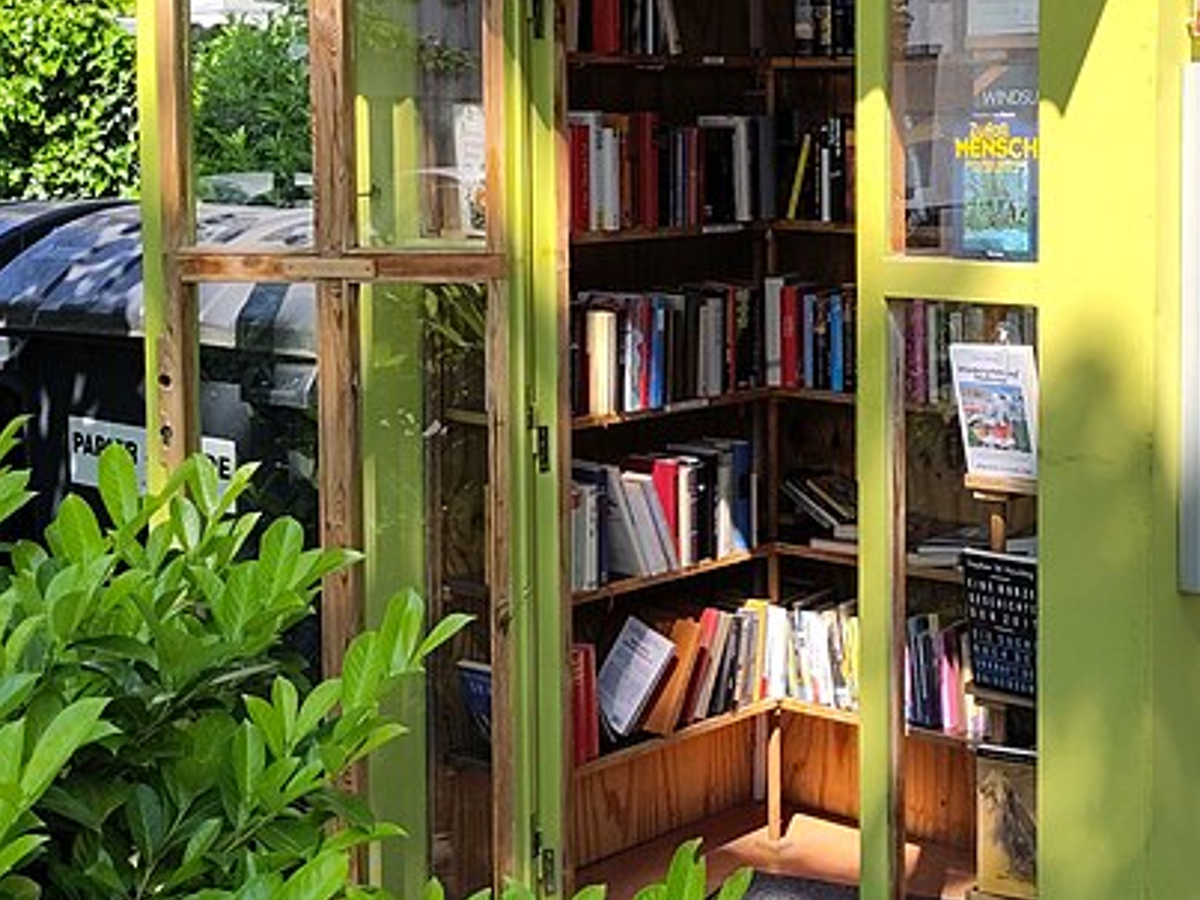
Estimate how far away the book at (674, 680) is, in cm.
533.2
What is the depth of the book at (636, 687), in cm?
526.2
